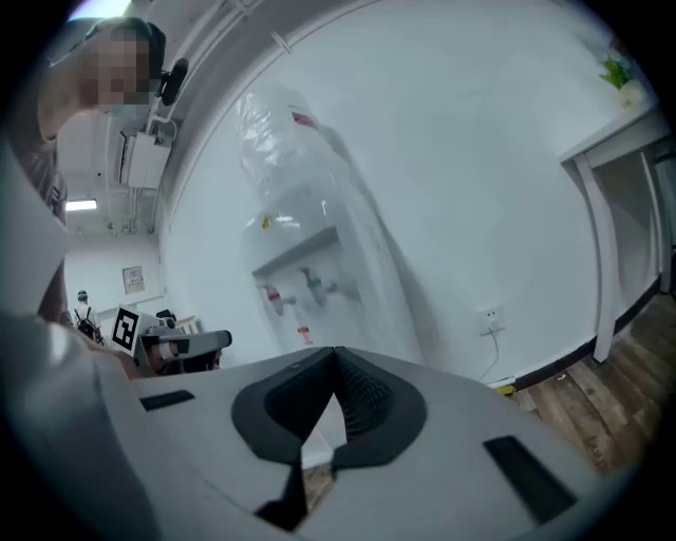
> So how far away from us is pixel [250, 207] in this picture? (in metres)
It's roughly 0.756 m from the lens.
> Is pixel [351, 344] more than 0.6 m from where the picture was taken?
No
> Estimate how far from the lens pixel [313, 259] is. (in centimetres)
Somewhere near 31.1 cm.
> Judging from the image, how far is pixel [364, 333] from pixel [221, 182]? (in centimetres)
Straight line: 126.5 cm.
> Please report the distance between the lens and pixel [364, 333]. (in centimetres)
About 28.2 cm.
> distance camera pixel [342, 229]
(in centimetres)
Roughly 24.6 cm.
